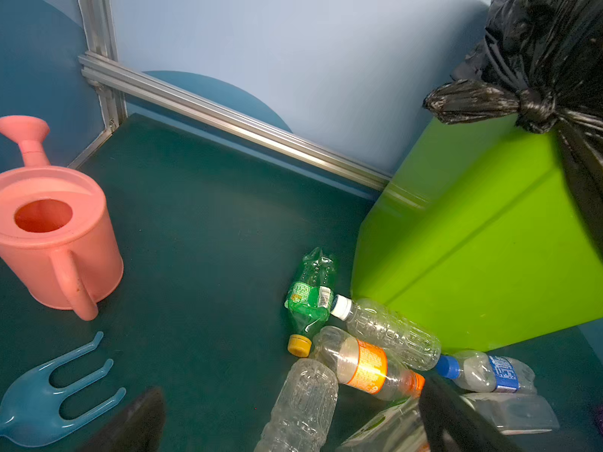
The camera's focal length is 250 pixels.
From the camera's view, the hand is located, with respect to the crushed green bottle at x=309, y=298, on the left.
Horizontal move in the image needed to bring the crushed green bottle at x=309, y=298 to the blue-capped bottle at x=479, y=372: right.
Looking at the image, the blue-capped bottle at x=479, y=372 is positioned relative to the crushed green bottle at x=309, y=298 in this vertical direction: down.
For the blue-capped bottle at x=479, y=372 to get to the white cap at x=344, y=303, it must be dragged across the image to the left.
